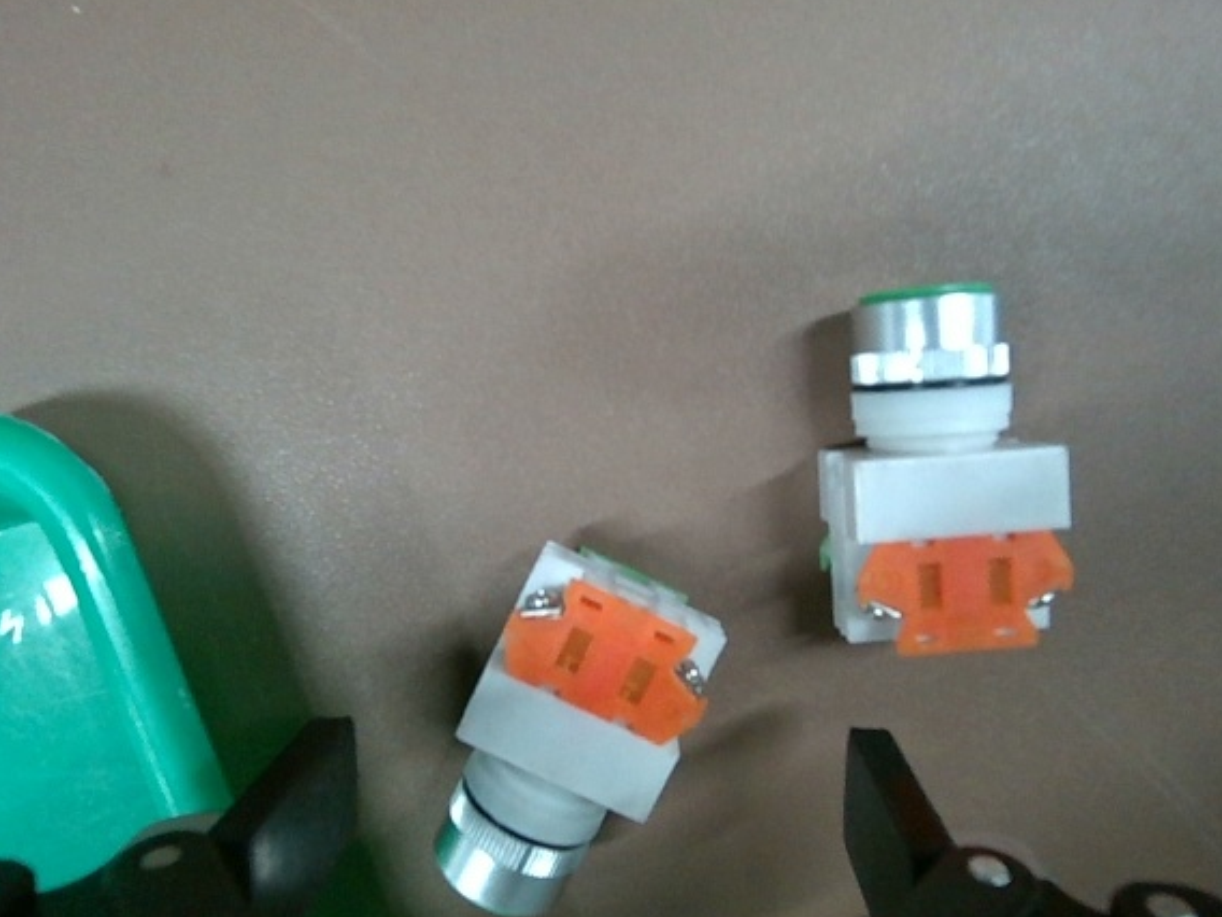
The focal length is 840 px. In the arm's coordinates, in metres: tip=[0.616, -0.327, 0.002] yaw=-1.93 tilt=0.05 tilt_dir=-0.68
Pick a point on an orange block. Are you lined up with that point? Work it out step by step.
Orange block: at (607, 655)
Going straight down, the gripper lands at: (602, 776)
Gap right in the image ≈ 0.002 m
Gap up in the image ≈ 0.031 m
Image right, in the arm's axes = (cos(yaw), sin(yaw)) = (cos(-1.93), sin(-1.93)) = (-0.352, -0.936)
Image up, in the arm's axes = (-sin(yaw), cos(yaw)) = (0.936, -0.352)
Move = gap right · image right + gap up · image up = 0.002 · (-0.352, -0.936) + 0.031 · (0.936, -0.352) = (0.028, -0.013) m
Target = tip + move = (0.616, -0.327) + (0.028, -0.013) = (0.644, -0.340) m
Length of the move = √(0.028² + (-0.013)²) = 0.031 m
Lined up (within 0.02 m)? 0.031 ≥ 0.02, so no
